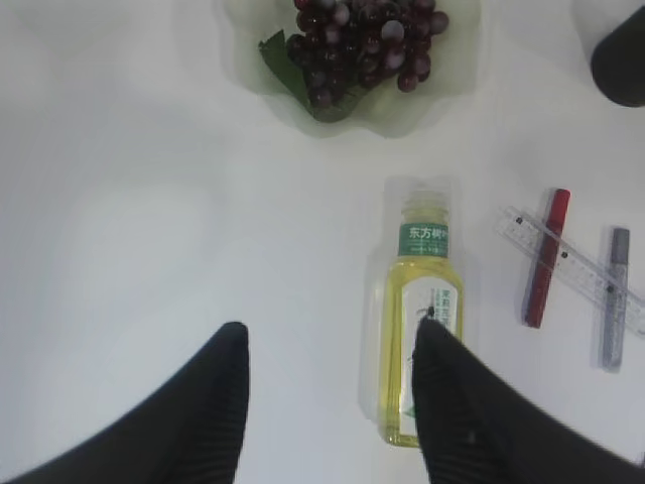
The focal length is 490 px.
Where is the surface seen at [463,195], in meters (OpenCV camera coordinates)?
(0.130, -0.028, 0.461)

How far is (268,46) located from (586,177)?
0.317 m

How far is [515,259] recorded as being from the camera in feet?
1.491

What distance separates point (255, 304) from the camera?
0.433m

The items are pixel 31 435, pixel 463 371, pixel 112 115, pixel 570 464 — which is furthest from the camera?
pixel 112 115

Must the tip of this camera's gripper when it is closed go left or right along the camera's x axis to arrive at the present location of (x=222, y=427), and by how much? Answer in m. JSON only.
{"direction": "left", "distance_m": 0.021}

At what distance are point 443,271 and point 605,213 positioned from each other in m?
0.191

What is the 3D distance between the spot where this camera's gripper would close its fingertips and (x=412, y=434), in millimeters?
282

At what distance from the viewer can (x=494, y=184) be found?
0.465m

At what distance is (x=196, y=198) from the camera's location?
0.444 m

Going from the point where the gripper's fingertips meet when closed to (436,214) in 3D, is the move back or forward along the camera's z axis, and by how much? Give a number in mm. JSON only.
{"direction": "forward", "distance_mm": 285}

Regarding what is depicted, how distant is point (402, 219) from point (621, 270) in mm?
208

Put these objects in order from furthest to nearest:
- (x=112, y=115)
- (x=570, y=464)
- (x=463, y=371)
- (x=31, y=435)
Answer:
(x=112, y=115)
(x=31, y=435)
(x=463, y=371)
(x=570, y=464)

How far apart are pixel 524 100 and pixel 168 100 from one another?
0.336m

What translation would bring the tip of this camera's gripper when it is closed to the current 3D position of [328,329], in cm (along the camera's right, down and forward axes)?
(0.2, 5.9, 31.3)

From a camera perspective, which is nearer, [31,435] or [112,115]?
[31,435]

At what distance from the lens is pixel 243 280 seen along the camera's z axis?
43.5 cm

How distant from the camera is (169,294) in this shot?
16.90 inches

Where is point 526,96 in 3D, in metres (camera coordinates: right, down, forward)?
(0.196, -0.124, 0.481)

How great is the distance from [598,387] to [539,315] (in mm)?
83

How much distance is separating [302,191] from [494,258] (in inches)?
7.29

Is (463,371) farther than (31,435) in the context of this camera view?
No

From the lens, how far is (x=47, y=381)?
412mm

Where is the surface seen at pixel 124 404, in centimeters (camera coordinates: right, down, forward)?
(-16.4, 14.9, 41.3)

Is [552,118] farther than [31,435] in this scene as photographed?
Yes

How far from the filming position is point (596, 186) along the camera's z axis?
47.1cm

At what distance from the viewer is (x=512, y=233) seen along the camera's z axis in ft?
1.499
